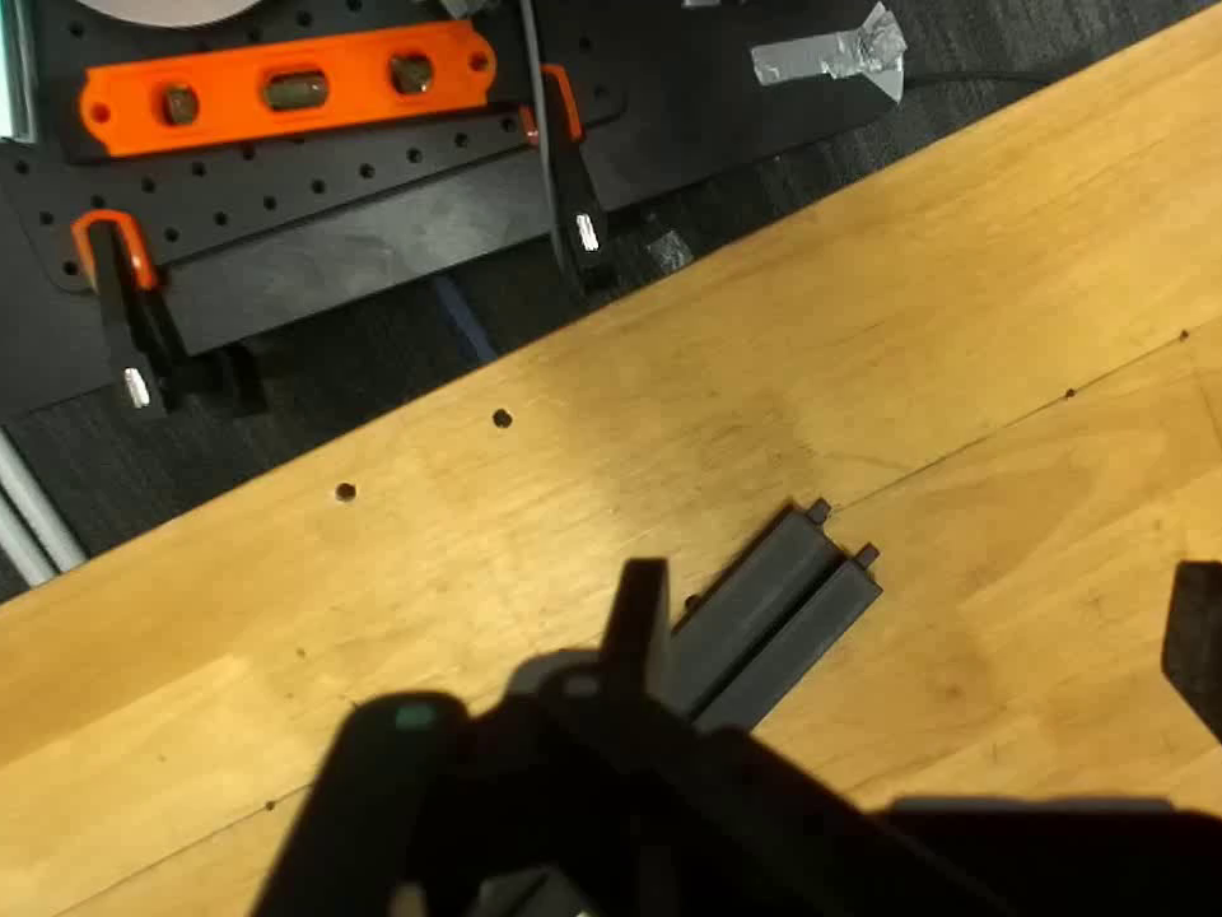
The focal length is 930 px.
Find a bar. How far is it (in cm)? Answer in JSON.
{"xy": [756, 619], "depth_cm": 47.5}
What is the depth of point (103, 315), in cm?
46.2
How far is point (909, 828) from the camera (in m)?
0.082
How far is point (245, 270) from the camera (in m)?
0.495
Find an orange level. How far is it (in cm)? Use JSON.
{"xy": [227, 96], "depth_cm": 45.9}
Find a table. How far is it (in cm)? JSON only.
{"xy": [946, 255], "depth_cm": 45.9}
